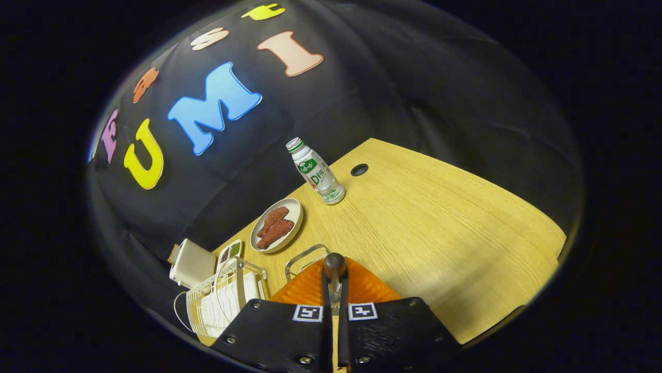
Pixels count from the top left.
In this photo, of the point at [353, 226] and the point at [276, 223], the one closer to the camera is the point at [353, 226].
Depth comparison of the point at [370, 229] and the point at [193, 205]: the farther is the point at [193, 205].
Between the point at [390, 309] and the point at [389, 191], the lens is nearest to the point at [390, 309].
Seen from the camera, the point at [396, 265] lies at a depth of 0.213 metres.
